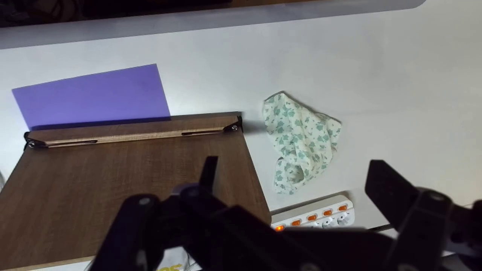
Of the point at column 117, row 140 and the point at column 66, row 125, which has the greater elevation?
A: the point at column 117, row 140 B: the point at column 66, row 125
A
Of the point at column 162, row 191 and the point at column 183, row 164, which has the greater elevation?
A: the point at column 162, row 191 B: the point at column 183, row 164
A
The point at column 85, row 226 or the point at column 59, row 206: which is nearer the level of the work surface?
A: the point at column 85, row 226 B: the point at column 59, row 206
B
